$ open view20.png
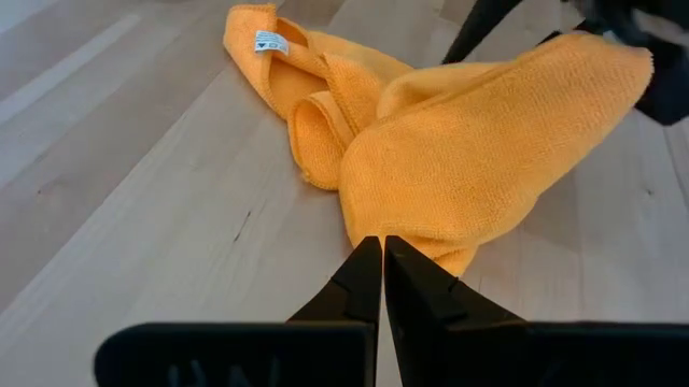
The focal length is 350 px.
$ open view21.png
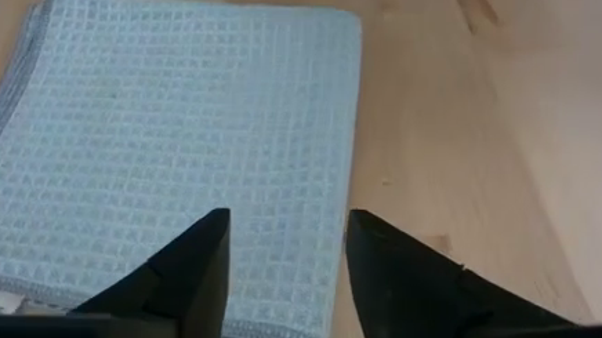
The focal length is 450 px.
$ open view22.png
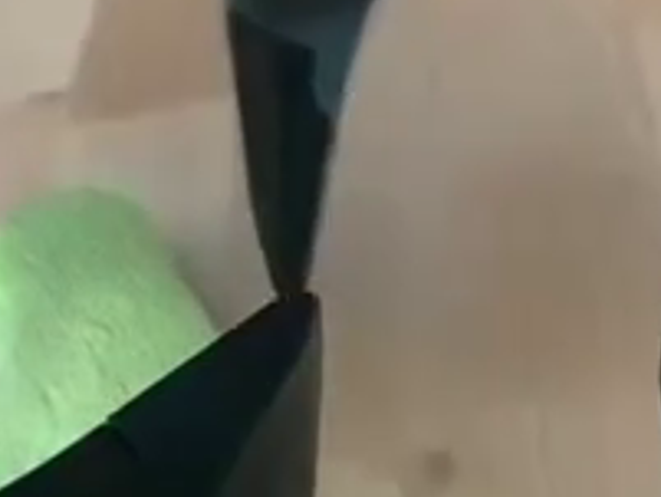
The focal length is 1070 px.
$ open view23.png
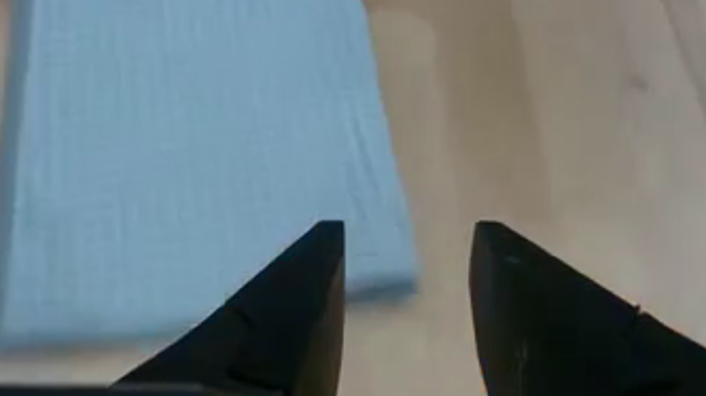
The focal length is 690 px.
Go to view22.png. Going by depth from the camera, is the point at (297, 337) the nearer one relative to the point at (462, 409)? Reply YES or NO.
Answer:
YES
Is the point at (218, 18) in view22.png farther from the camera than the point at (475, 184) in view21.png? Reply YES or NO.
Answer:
YES
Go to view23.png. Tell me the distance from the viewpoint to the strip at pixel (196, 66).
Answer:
13 inches
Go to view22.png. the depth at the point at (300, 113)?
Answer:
7 inches
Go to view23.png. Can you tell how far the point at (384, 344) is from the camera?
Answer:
11 inches
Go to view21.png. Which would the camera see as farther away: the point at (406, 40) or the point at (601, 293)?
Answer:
the point at (406, 40)
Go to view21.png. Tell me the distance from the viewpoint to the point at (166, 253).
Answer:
3 inches
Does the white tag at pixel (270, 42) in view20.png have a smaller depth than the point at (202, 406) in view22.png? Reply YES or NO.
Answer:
NO
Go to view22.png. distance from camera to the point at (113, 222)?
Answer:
9 inches
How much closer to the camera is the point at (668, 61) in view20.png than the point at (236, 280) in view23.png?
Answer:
4 inches
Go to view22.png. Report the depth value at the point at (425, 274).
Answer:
9 inches
